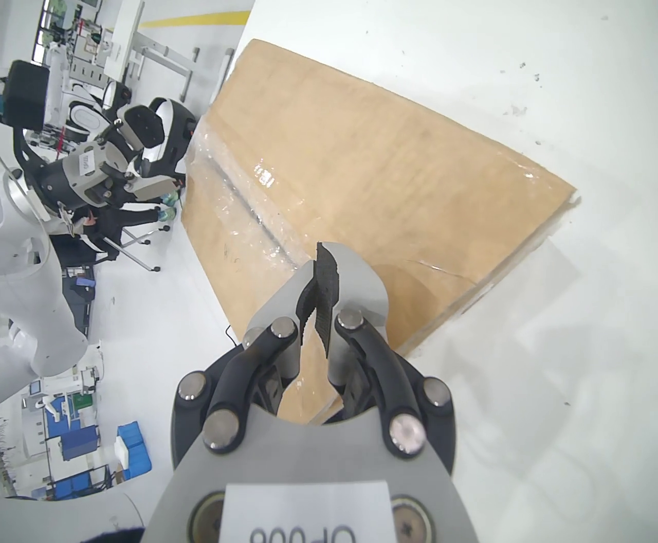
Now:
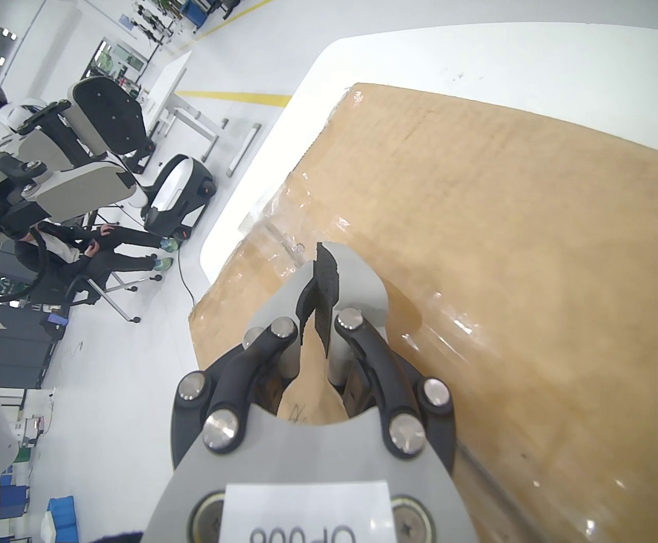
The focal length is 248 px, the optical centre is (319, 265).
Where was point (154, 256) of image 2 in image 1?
[157, 208]
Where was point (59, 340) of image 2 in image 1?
[92, 300]
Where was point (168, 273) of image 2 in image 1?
[174, 223]
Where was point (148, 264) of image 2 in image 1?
[153, 216]
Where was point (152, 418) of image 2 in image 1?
[190, 345]
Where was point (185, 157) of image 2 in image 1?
[163, 100]
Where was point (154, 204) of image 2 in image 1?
[144, 156]
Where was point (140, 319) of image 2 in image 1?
[160, 267]
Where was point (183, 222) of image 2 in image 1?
[176, 170]
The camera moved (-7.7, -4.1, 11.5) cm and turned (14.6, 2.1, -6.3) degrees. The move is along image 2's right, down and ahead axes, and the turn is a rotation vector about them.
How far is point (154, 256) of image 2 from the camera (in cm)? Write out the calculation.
In image 1: (157, 208)
Lens distortion: small
With the camera's turn undone = (157, 208) rotated by (-14.6, -2.1, 6.3) degrees = (153, 254)
Disparity in y = 254 − 256 = -2 px, too small to triangulate
Depth by eye ≈ 223.4 cm
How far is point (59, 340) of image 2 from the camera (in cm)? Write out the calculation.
In image 1: (92, 300)
Lens distortion: too large to triangulate
Depth by eye ≈ 382.0 cm
